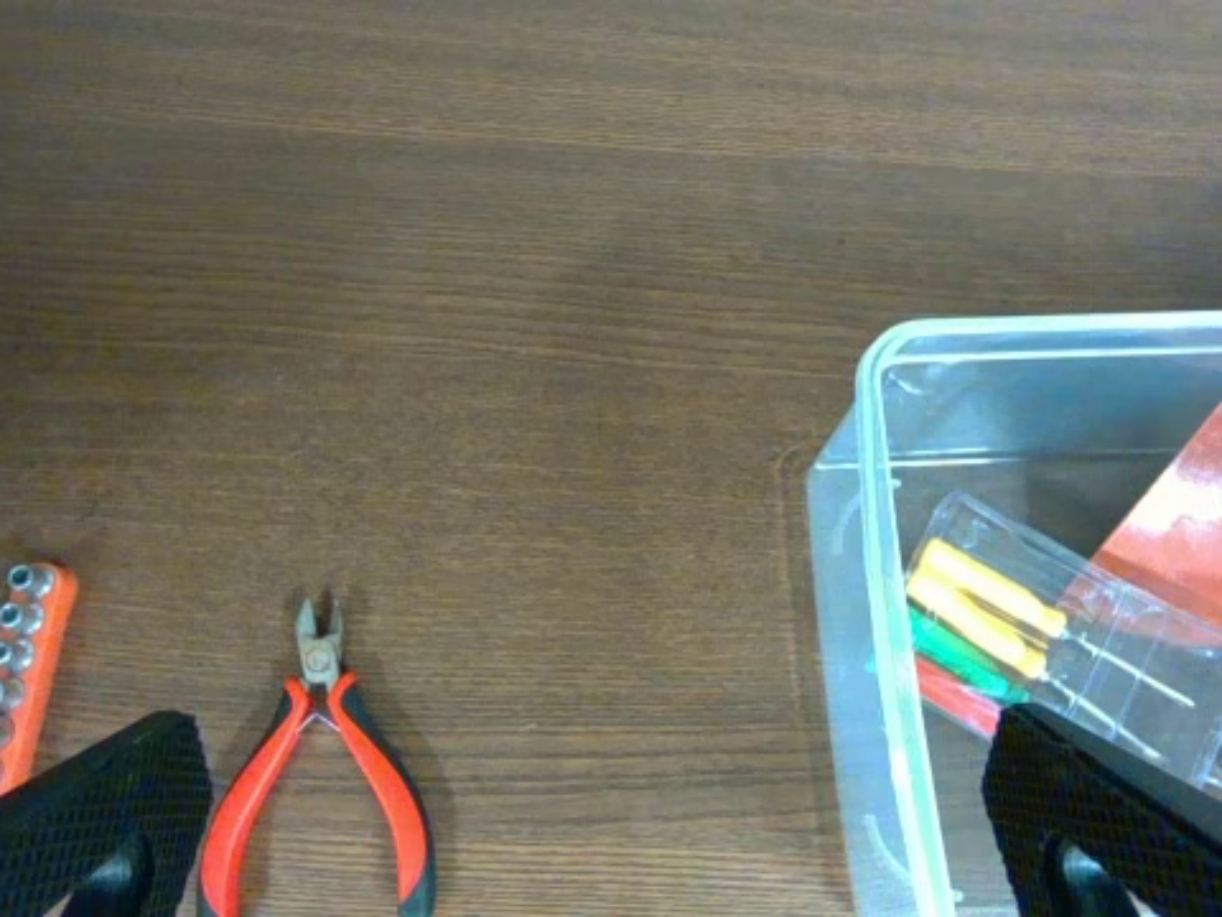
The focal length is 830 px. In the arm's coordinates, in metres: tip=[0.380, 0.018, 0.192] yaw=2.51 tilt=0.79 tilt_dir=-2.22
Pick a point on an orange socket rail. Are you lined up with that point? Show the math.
Orange socket rail: at (14, 701)
Going straight down, the gripper lands at: (586, 751)
Gap right in the picture ≈ -0.193 m
Gap up in the picture ≈ 0.013 m
Picture right, in the arm's axes = (cos(yaw), sin(yaw)) = (cos(2.51), sin(2.51)) = (-0.807, 0.590)
Picture up, in the arm's axes = (-sin(yaw), cos(yaw)) = (-0.590, -0.807)
Move = gap right * picture right + gap up * picture up = -0.193 * (-0.807, 0.590) + 0.013 * (-0.590, -0.807) = (0.148, -0.124) m
New position = tip + move = (0.380, 0.018) + (0.148, -0.124) = (0.528, -0.106) m
Distance to move = sqrt(0.148^2 + (-0.124)^2) = 0.193 m
Lined up (within 0.02 m)? 0.193 >= 0.02, so no
